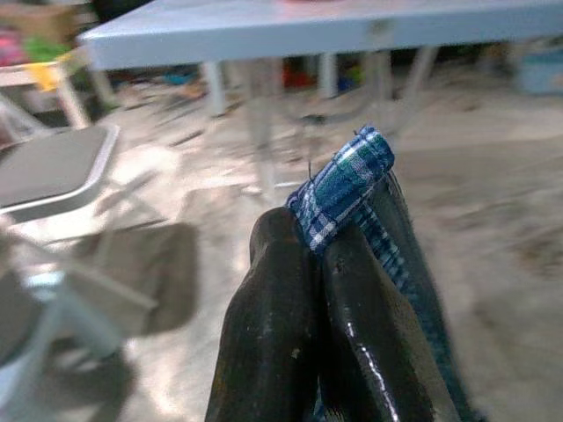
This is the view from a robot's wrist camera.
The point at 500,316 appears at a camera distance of 0.903 m.
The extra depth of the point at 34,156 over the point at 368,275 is 0.886 m.
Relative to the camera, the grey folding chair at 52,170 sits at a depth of 0.886 m.
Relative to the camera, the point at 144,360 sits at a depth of 0.905 m.
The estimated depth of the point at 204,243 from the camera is 1.213 m.
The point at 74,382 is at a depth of 0.877 m.
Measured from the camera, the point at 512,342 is 0.858 m away.
